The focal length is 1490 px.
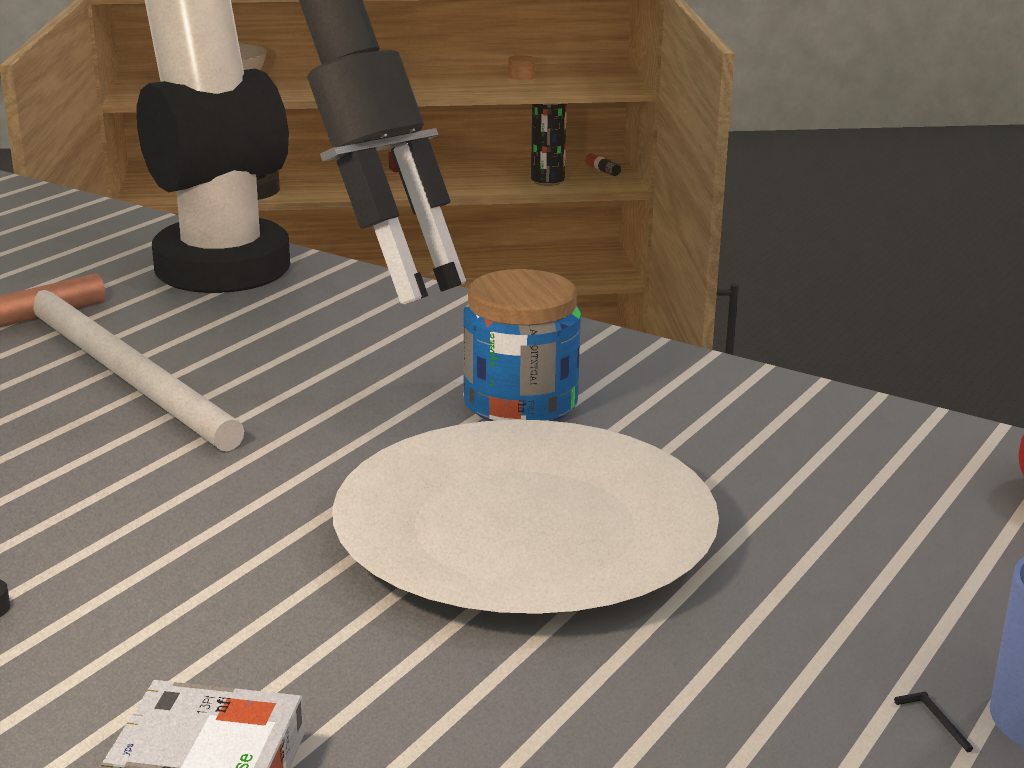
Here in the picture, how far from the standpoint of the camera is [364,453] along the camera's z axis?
1.088 meters

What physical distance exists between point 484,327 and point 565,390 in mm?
81

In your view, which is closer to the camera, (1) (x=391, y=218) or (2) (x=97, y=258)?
(1) (x=391, y=218)

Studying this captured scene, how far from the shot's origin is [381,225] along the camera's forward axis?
108.1cm

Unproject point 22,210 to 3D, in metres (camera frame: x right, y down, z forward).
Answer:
(-0.520, -0.184, 1.579)

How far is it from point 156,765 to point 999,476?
0.634m

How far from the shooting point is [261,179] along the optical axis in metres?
2.241

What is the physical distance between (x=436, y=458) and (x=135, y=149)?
147.8 centimetres

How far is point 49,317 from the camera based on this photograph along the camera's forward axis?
4.173 feet

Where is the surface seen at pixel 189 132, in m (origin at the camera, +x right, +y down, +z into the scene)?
(-0.283, -0.221, 1.305)

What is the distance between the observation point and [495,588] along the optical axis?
911 mm

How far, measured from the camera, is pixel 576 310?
1.127 m

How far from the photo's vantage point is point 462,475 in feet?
3.437

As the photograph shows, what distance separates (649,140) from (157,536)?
1445 millimetres

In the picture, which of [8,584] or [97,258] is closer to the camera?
[8,584]

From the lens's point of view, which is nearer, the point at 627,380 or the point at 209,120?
the point at 627,380

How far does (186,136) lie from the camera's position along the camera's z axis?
130.4 cm

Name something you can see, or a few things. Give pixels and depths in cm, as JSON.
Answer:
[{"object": "jar", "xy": [521, 346], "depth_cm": 109.5}, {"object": "hammer", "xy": [118, 354], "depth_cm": 118.6}]
